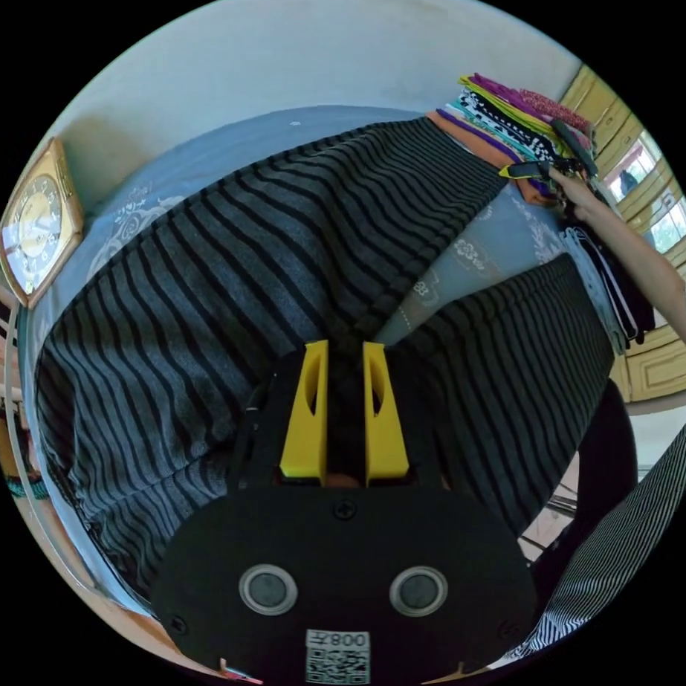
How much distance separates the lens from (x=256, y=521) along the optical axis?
4.1 centimetres

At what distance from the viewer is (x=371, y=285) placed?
238mm

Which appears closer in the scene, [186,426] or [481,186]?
[186,426]

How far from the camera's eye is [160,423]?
0.535 feet

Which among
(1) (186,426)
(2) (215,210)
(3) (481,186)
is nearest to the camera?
(1) (186,426)

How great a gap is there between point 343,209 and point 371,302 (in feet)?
0.47

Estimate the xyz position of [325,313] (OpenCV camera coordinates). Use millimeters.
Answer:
(-18, -31, 219)

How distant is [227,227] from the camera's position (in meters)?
0.23

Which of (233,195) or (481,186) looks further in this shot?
(481,186)

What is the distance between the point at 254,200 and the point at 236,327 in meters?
0.19

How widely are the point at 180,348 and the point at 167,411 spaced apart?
2.79 inches

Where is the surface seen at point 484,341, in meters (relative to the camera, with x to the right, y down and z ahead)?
(0.176, -0.003, 0.224)

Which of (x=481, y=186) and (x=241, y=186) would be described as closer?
(x=241, y=186)

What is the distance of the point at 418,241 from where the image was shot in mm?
265

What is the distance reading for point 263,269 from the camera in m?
0.22

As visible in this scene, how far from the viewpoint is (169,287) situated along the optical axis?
0.666 feet

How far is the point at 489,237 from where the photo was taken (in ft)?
1.03

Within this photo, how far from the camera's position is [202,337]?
0.20m

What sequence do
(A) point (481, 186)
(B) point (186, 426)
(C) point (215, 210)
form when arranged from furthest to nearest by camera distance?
1. (A) point (481, 186)
2. (C) point (215, 210)
3. (B) point (186, 426)

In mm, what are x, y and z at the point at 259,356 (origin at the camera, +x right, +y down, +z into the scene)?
(-83, 13, 198)

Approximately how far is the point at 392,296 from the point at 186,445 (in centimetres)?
27.3

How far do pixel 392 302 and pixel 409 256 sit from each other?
78 millimetres

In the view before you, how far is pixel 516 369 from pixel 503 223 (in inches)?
13.52
